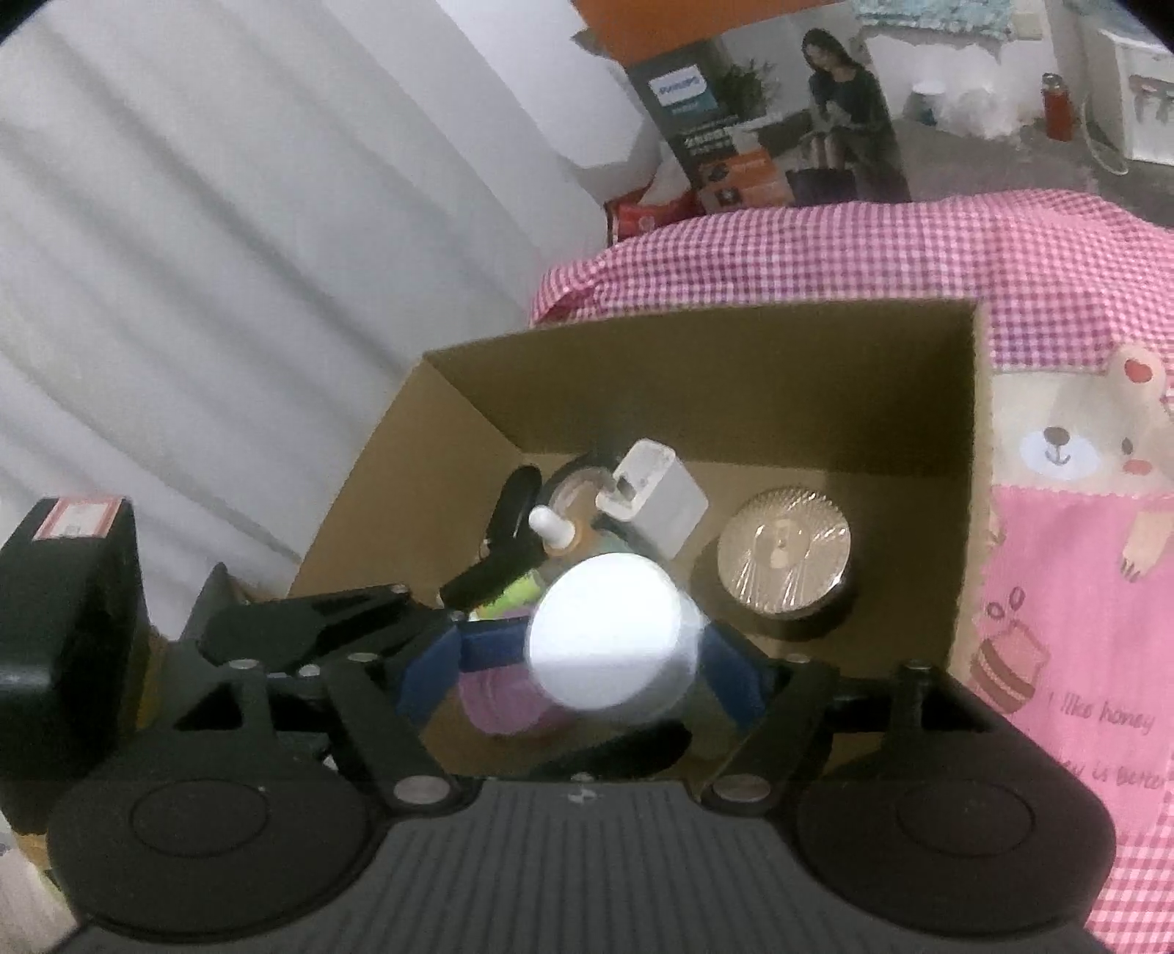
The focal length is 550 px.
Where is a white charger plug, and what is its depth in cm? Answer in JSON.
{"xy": [654, 492], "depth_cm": 26.2}
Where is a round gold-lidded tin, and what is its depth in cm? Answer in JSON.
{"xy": [784, 550], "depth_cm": 21.4}
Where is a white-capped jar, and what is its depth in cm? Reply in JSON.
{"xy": [607, 637], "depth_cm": 13.7}
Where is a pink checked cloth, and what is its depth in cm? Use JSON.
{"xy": [808, 249], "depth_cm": 32.6}
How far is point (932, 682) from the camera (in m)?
0.08
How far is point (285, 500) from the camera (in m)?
1.02
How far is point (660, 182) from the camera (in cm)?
117.0
